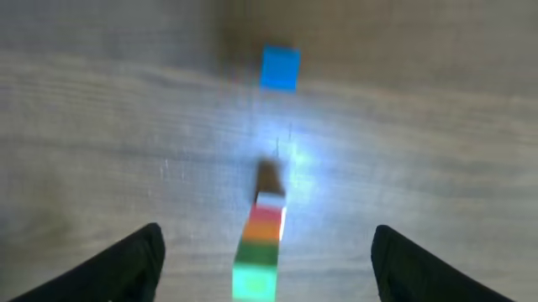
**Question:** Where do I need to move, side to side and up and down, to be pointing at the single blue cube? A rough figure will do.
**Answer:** 1 cm right, 3 cm up

